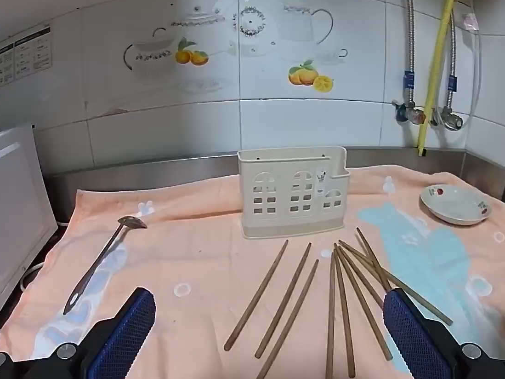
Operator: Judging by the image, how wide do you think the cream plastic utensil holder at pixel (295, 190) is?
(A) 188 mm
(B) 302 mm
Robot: A
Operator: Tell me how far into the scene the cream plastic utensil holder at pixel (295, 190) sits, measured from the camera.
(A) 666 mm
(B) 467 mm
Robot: B
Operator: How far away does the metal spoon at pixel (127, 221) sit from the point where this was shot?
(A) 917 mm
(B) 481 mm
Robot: B
